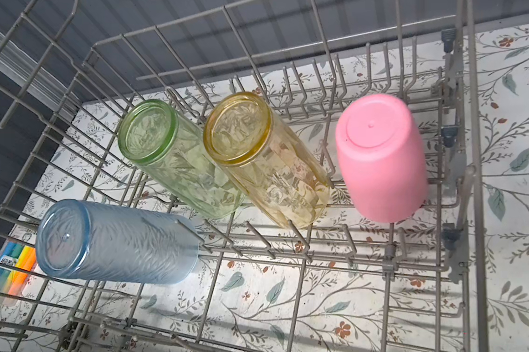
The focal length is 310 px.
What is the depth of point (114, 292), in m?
0.451
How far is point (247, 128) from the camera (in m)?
0.246
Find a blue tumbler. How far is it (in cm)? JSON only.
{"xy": [97, 241], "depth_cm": 27.5}
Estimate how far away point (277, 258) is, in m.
0.392
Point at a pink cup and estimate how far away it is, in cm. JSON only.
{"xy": [376, 134], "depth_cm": 23.9}
